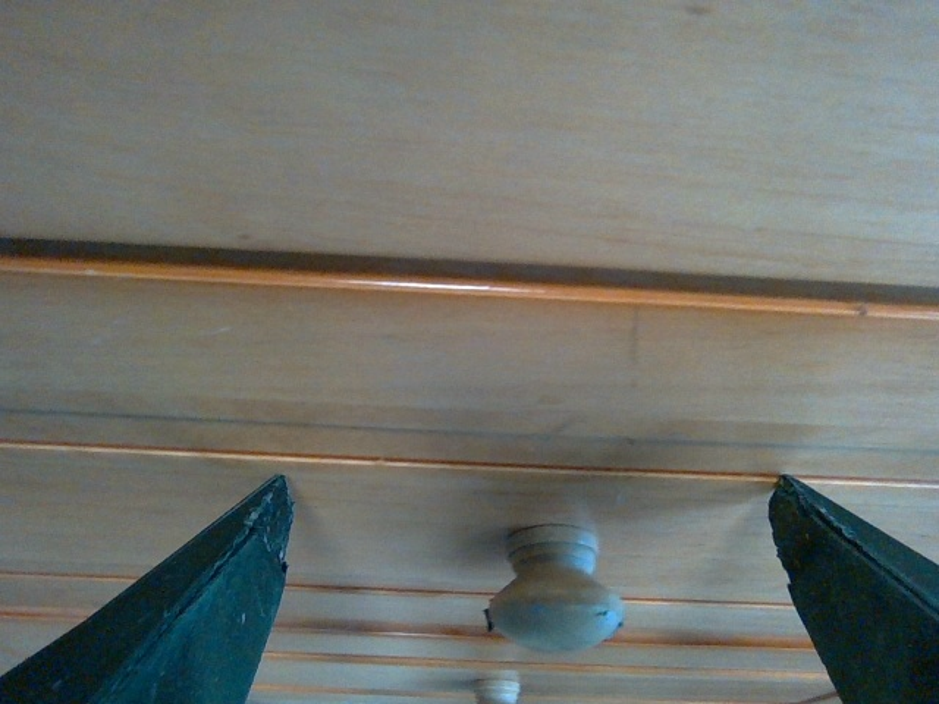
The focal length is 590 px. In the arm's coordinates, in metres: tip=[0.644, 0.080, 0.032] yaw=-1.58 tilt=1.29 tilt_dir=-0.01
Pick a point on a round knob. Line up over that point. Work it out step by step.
Round knob: at (553, 596)
Where the gripper would land: (516, 489)
Error right in the image ≈ 0.008 m
Error up in the image ≈ -0.011 m
Image right, in the arm's axes = (cos(yaw), sin(yaw)) = (cos(-1.58), sin(-1.58)) = (-0.009, -1.000)
Image up, in the arm's axes = (-sin(yaw), cos(yaw)) = (1.000, -0.009)
Move = error right × image right + error up × image up = 0.008 × (-0.009, -1.000) + (-0.011) × (1.000, -0.009) = (-0.011, -0.008) m
Target = tip + move = (0.644, 0.080) + (-0.011, -0.008) = (0.633, 0.072) m
Length of the move = √((-0.011)² + (-0.008)²) = 0.014 m
Already lined up (within 0.02 m)? 0.014 < 0.02, so yes
